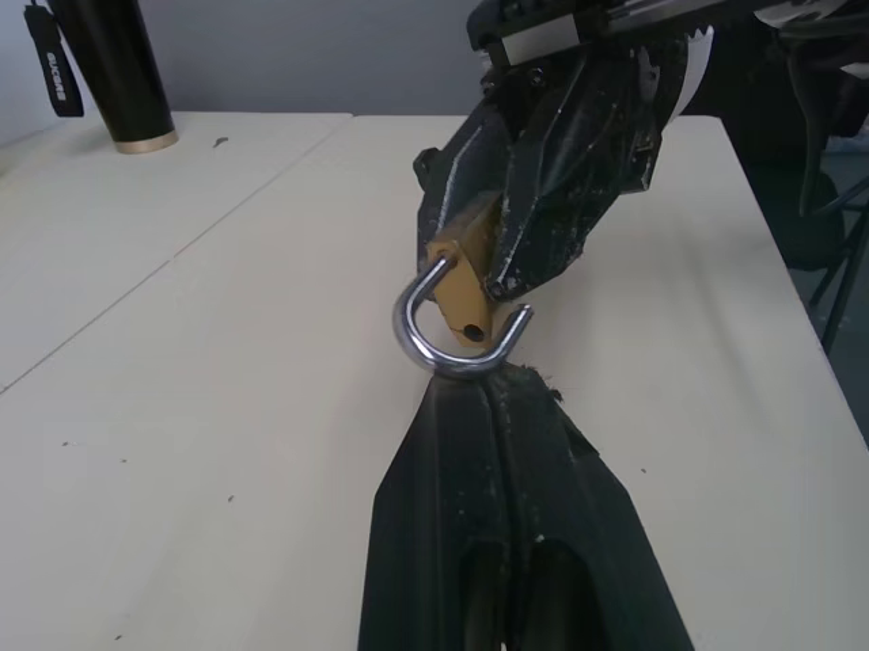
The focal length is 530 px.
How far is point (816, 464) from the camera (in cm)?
18.8
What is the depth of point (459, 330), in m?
0.10
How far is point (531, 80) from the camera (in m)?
0.12
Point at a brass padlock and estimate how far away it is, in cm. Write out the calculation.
Pixel: (469, 238)
Edge pixels: (459, 341), (464, 211)
Span in pixels = √((464 - 459)² + (341 - 211)²) = 130 px
Real span ≈ 2.5 cm
Depth = focal length × real span / span in pixels = 530 × 2.5 / 130 = 10.2 cm
